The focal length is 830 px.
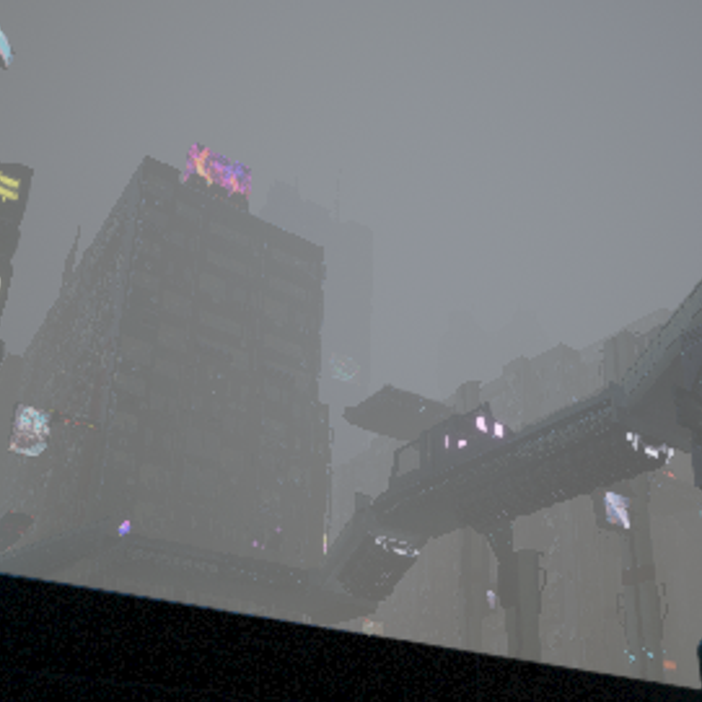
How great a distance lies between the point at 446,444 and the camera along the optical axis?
4780cm

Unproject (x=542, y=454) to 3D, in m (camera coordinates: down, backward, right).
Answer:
(5.08, -38.74, 9.03)

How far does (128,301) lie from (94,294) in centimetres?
1227

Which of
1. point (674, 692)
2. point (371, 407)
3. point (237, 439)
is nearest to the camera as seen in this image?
point (674, 692)

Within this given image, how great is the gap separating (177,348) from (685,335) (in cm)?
4306

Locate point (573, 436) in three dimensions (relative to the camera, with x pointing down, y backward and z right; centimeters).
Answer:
(407, -3733, 1008)

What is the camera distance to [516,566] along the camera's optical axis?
45236 millimetres

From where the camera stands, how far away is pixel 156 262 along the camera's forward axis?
220ft

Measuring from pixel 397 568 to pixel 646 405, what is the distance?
67.1 ft

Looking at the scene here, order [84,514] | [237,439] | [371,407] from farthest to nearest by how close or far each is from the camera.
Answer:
[237,439] → [371,407] → [84,514]

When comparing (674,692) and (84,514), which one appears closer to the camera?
(674,692)

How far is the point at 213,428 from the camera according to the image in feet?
209

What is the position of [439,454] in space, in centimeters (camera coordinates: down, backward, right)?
(586, -4469, 478)

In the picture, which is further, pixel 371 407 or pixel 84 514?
pixel 371 407

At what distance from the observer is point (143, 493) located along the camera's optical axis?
59716 mm

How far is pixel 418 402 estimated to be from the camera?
2460 inches

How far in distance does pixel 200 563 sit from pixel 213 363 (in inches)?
835

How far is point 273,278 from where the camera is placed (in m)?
76.7

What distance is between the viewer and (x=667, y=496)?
7531cm

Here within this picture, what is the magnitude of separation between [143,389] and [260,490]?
1157 cm

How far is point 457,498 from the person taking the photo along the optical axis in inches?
1711

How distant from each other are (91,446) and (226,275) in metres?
19.9
